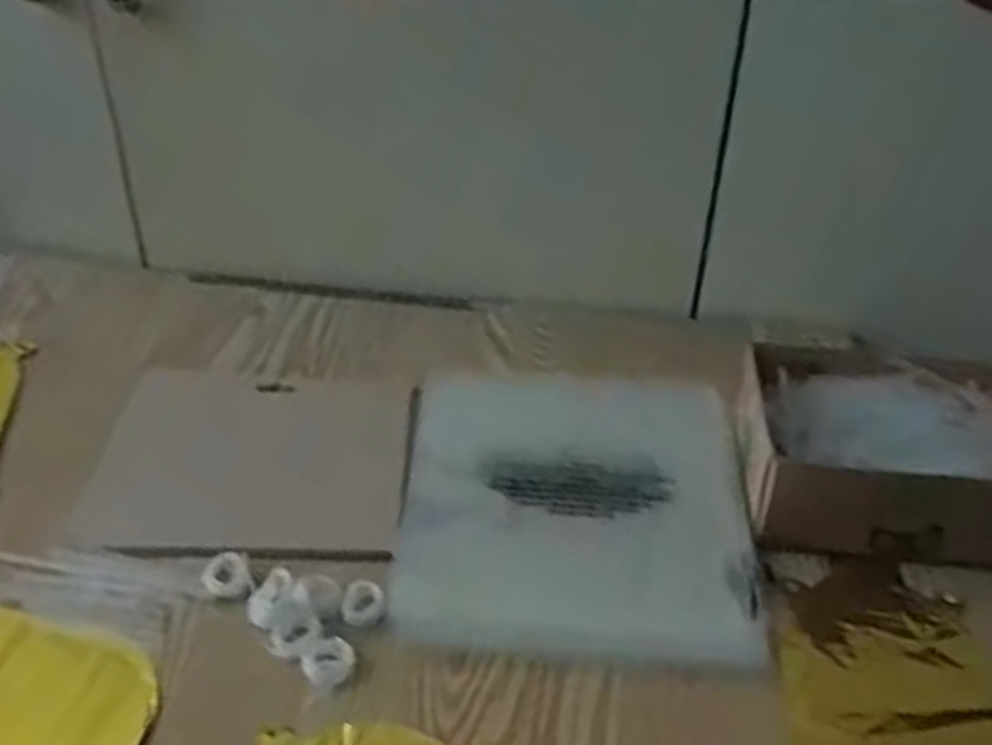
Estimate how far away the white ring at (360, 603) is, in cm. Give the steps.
Endpoints: (362, 579), (362, 627)
Actual size ≈ 2.7 cm
Apparent size = 627 − 579 = 48 px
Focal length ≈ 1000 px
Distance = focal length × actual size ÷ apparent size = 1000 × 2.7 ÷ 48 = 56.2 cm
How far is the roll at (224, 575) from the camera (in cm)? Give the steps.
Endpoints: (200, 578), (253, 578)
Actual size ≈ 3.1 cm
Apparent size = 253 − 200 = 53 px
Distance = focal length × actual size ÷ apparent size = 1000 × 3.1 ÷ 53 = 58.5 cm
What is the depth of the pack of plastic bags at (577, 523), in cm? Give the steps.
Endpoints: (391, 571), (759, 571)
Actual size ≈ 23.1 cm
Apparent size = 759 − 391 = 368 px
Distance = focal length × actual size ÷ apparent size = 1000 × 23.1 ÷ 368 = 62.8 cm
